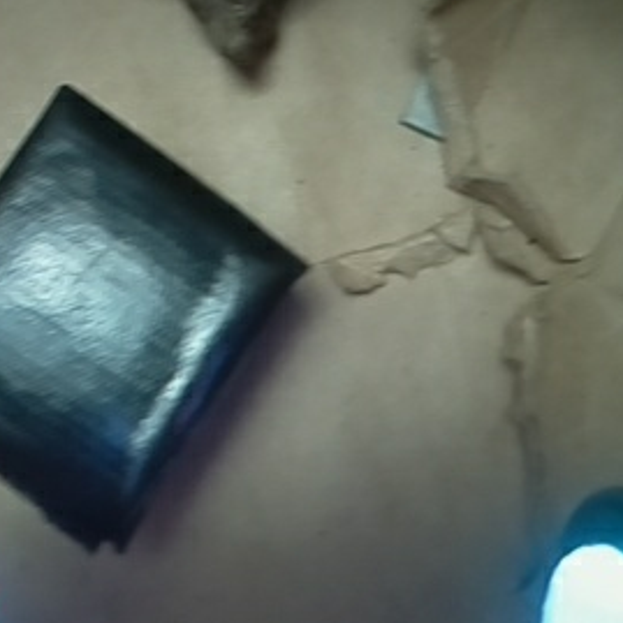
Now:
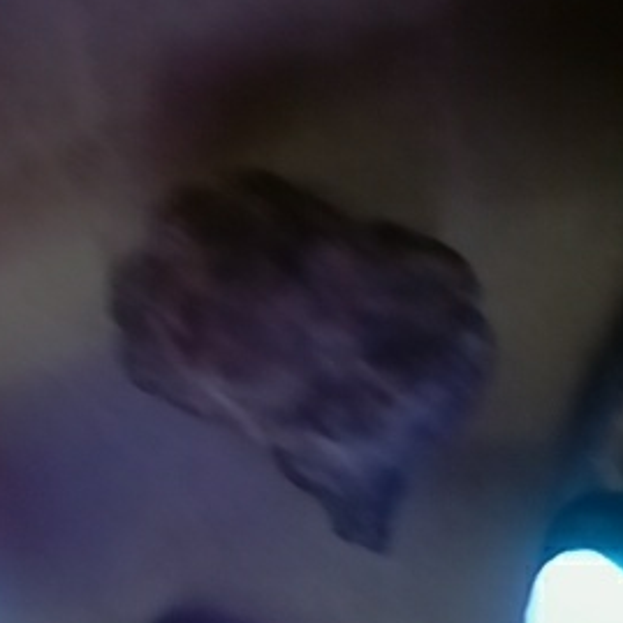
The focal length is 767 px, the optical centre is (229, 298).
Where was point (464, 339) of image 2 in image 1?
out of view
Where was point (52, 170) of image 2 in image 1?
out of view
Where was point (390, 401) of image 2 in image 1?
out of view
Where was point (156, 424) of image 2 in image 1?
[109, 1]
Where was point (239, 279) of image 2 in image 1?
out of view
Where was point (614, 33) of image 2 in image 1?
out of view
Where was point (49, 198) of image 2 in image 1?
out of view
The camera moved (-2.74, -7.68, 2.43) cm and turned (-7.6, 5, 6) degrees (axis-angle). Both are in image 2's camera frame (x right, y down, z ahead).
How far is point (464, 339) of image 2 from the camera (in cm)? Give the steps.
Same point in image 1: out of view, so can't triangulate
Depth ≈ 6.8 cm
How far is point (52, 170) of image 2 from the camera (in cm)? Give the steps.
Same point in image 1: out of view, so can't triangulate
Depth ≈ 8.4 cm
